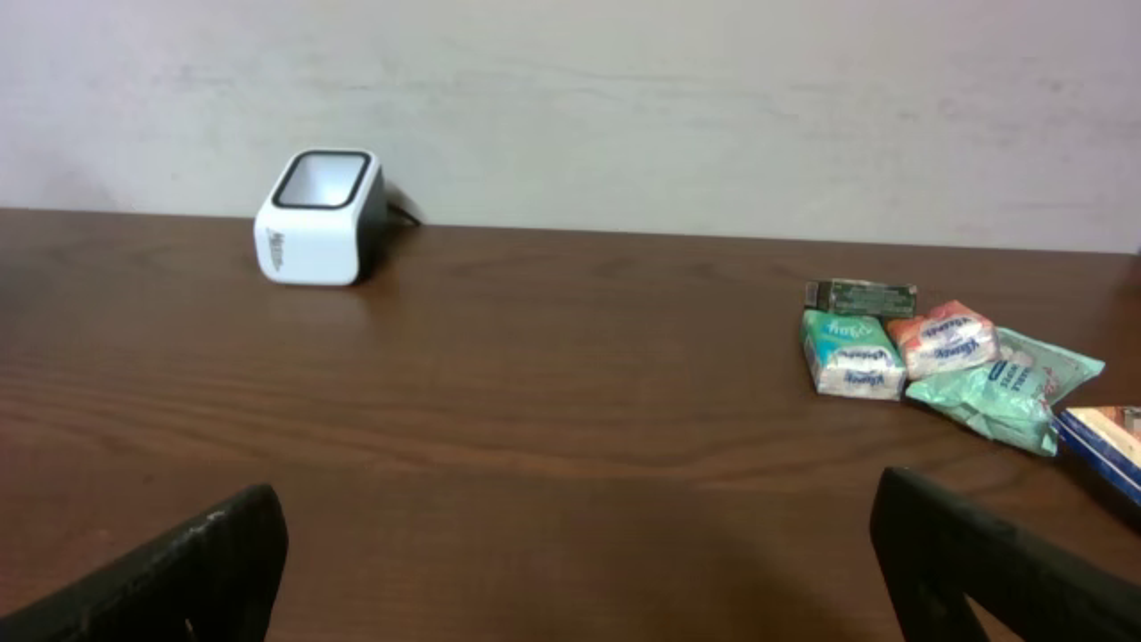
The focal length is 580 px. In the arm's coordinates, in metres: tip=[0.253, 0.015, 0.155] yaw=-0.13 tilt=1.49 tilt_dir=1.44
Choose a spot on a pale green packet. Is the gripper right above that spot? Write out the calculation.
Pale green packet: pixel (995, 398)
Spot straight below the gripper: below the image
Gap right in the image: about 0.260 m
Gap up in the image: about 0.215 m
Image right, in the arm's axes = (cos(yaw), sin(yaw)) = (cos(-0.13), sin(-0.13)) = (0.992, -0.130)
Image up, in the arm's axes = (-sin(yaw), cos(yaw)) = (0.130, 0.992)
Move = gap right * image right + gap up * image up = 0.260 * (0.992, -0.130) + 0.215 * (0.130, 0.992) = (0.286, 0.179) m
New position = tip + move = (0.253, 0.015) + (0.286, 0.179) = (0.539, 0.194) m
Distance to move = sqrt(0.286^2 + 0.179^2) = 0.337 m
Lined up (within 0.02 m)? 0.337 >= 0.02, so no
